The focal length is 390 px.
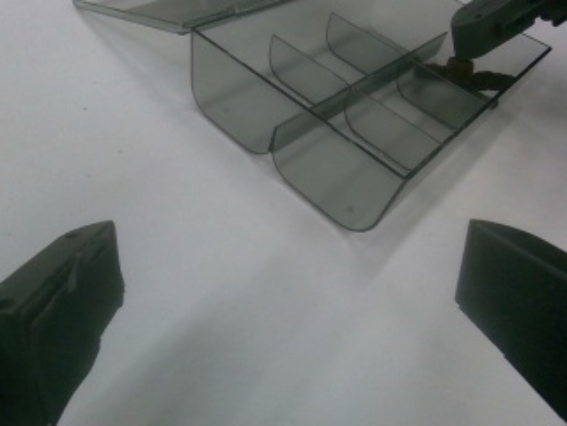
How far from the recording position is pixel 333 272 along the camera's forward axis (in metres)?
0.166

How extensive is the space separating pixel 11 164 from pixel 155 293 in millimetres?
93

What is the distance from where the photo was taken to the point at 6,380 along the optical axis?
0.057 metres

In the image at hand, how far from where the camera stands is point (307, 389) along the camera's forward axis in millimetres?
135

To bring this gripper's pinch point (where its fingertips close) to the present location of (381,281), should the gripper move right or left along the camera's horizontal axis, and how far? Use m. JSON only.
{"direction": "right", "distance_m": 0.042}

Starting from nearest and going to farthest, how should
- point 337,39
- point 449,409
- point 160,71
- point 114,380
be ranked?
1. point 114,380
2. point 449,409
3. point 160,71
4. point 337,39

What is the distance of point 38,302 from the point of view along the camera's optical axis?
0.197 feet

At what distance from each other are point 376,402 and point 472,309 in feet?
0.233

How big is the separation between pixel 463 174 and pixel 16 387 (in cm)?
22.7

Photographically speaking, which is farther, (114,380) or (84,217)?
(84,217)

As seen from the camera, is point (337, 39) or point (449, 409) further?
point (337, 39)

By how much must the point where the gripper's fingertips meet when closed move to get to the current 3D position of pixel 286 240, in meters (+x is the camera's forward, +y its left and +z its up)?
(0.057, -0.001, -0.005)

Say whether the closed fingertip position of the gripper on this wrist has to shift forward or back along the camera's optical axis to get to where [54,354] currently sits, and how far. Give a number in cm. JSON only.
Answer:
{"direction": "back", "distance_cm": 5.1}

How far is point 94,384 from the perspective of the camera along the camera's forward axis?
0.120m

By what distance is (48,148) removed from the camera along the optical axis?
0.173m

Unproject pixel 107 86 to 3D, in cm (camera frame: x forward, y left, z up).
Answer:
(20.8, 9.9, 7.1)

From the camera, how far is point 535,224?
214 mm

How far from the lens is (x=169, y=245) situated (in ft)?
0.513

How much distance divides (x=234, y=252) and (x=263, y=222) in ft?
0.070

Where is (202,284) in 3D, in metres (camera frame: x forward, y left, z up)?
(0.149, 0.032, -0.028)

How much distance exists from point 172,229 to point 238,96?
7.0 centimetres

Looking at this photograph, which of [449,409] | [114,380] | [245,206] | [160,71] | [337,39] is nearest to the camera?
[114,380]

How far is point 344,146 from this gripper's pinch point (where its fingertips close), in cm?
5.6

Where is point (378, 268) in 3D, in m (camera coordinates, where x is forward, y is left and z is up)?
(0.172, -0.041, -0.024)

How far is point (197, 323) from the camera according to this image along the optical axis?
139mm

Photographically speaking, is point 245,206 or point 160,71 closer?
point 245,206
